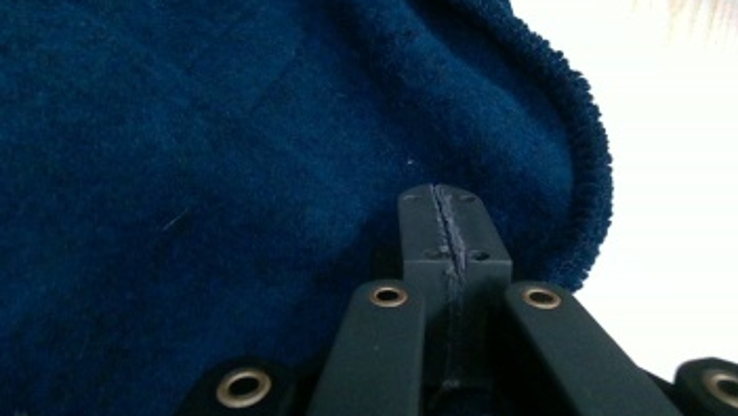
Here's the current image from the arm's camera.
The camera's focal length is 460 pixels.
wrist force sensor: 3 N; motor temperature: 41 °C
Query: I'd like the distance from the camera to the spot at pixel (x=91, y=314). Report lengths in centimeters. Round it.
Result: 8 centimetres
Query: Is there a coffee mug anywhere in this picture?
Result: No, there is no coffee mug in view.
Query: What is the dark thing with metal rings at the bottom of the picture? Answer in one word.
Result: Gripper
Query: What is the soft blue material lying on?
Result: A white surface
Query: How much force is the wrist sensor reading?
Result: The wrist force sensor reads 3 N.
